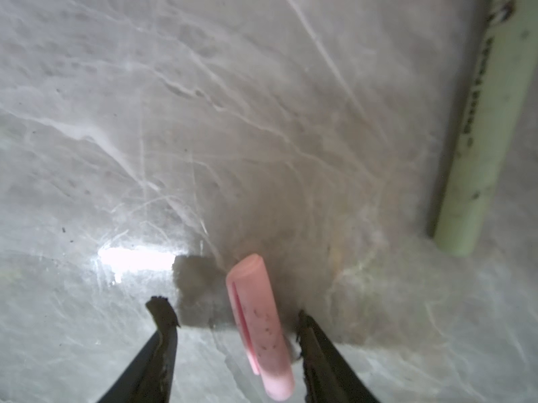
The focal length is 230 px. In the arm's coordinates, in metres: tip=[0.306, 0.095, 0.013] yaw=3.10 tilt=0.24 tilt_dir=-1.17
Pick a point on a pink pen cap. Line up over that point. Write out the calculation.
Pink pen cap: at (246, 280)
Where the gripper would land: (233, 328)
Offset right in the image ≈ 0.005 m
Offset up in the image ≈ 0.024 m
Image right, in the arm's axes = (cos(yaw), sin(yaw)) = (cos(3.10), sin(3.10)) = (-0.999, 0.042)
Image up, in the arm's axes = (-sin(yaw), cos(yaw)) = (-0.042, -0.999)
Move = offset right * image right + offset up * image up = 0.005 * (-0.999, 0.042) + 0.024 * (-0.042, -0.999) = (-0.006, -0.024) m
Target = tip + move = (0.306, 0.095) + (-0.006, -0.024) = (0.300, 0.071) m
Length of the move = sqrt((-0.006)^2 + (-0.024)^2) = 0.025 m
Already lined up (within 0.02 m)? 0.025 >= 0.02, so no
